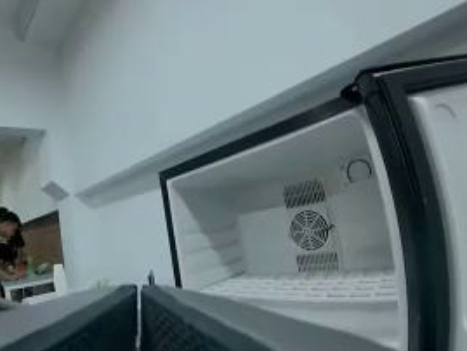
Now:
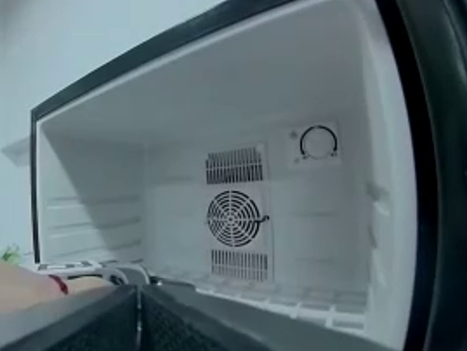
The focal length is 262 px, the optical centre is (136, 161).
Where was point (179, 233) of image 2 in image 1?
[270, 246]
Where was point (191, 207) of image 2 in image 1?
[278, 226]
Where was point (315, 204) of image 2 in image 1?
[362, 211]
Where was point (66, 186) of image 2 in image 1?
[192, 222]
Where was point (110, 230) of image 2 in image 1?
[223, 250]
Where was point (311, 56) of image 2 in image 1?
[345, 134]
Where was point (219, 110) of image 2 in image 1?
[293, 161]
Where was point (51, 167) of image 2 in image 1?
[181, 211]
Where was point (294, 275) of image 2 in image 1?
[356, 263]
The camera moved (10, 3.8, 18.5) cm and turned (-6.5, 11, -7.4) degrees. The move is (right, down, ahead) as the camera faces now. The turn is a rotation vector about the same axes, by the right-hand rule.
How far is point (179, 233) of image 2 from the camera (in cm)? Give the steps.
Same point in image 1: (270, 246)
Lens distortion: too large to triangulate
Depth: about 42.8 cm
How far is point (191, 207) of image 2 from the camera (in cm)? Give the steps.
Same point in image 1: (278, 226)
Lens distortion: too large to triangulate
Depth: about 41.6 cm
